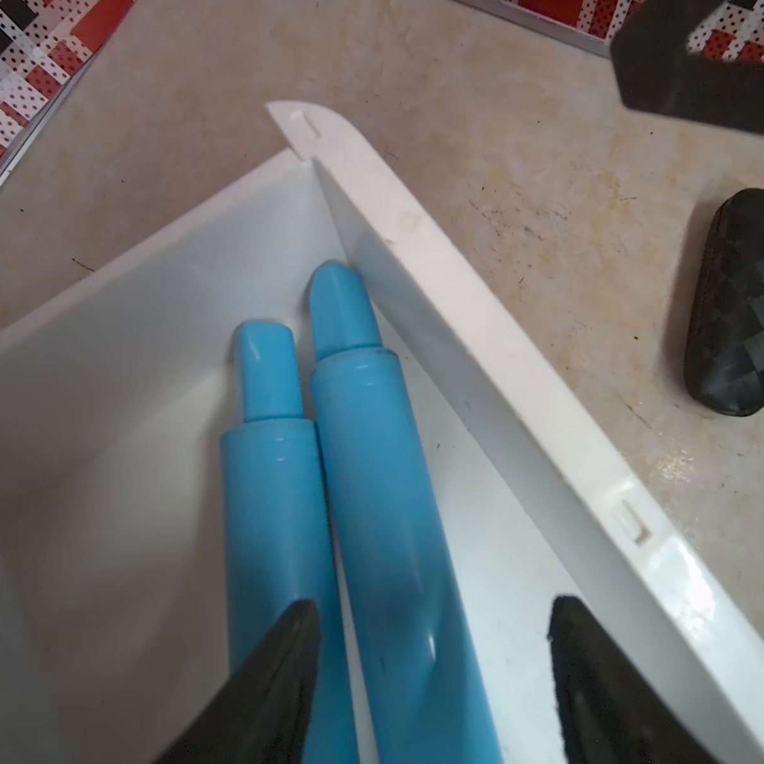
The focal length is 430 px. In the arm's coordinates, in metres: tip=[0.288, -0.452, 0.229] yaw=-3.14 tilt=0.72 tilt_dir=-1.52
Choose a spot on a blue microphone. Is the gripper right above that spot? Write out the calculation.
Blue microphone: at (376, 465)
Spot straight below the gripper: (435, 593)
Error right in the picture ≈ -0.018 m
Error up in the picture ≈ 0.034 m
Picture right, in the arm's axes = (cos(yaw), sin(yaw)) = (cos(-3.14), sin(-3.14)) = (-1.000, -0.002)
Picture up, in the arm's axes = (-sin(yaw), cos(yaw)) = (0.002, -1.000)
Move = error right × picture right + error up × picture up = -0.018 × (-1.000, -0.002) + 0.034 × (0.002, -1.000) = (0.018, -0.034) m
Goal = tip + move = (0.288, -0.452) + (0.018, -0.034) = (0.306, -0.486) m
Distance to move = √(0.018² + (-0.034)²) = 0.038 m
Lined up (within 0.02 m)? 0.038 ≥ 0.02, so no
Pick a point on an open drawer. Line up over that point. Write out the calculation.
Open drawer: at (473, 329)
Spot straight below the gripper: (435, 593)
Error right in the picture ≈ 0.010 m
Error up in the picture ≈ 0.062 m
Picture right, in the arm's axes = (cos(yaw), sin(yaw)) = (cos(-3.14), sin(-3.14)) = (-1.000, -0.002)
Picture up, in the arm's axes = (-sin(yaw), cos(yaw)) = (0.002, -1.000)
Move = error right × picture right + error up × picture up = 0.010 × (-1.000, -0.002) + 0.062 × (0.002, -1.000) = (-0.010, -0.062) m
Goal = tip + move = (0.288, -0.452) + (-0.010, -0.062) = (0.278, -0.514) m
Distance to move = √((-0.010)² + (-0.062)²) = 0.063 m
Lined up to begin with (within 0.02 m)? 0.063 ≥ 0.02, so no
